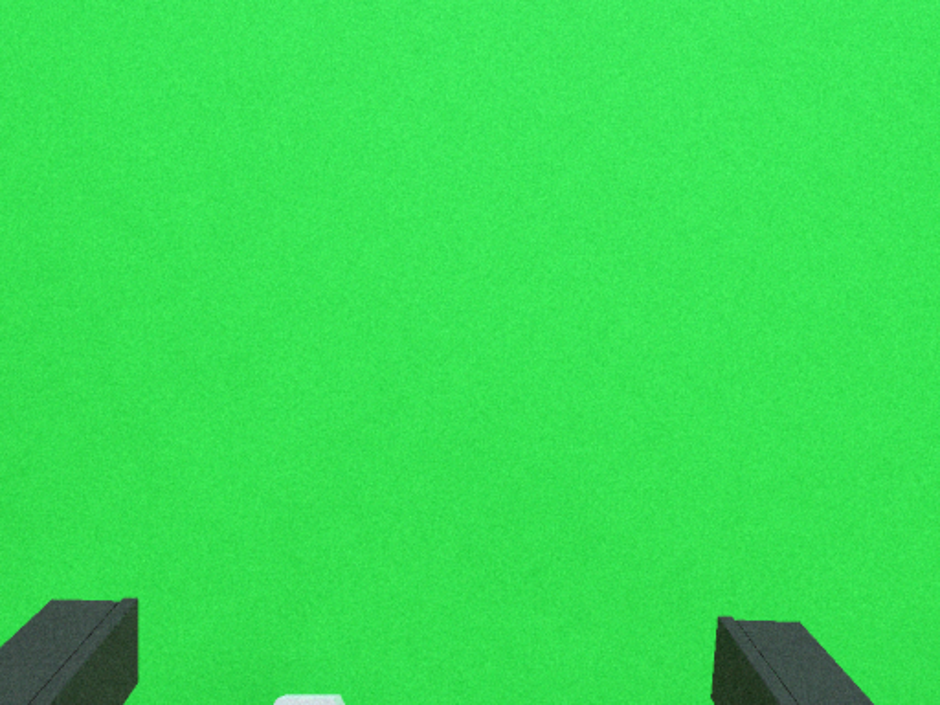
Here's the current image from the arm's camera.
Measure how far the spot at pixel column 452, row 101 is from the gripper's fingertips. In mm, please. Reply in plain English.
Looks like 112 mm.
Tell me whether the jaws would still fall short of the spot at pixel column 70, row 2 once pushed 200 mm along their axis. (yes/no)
No.
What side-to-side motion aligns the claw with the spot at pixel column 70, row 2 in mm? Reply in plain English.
Best guess: 80 mm left.
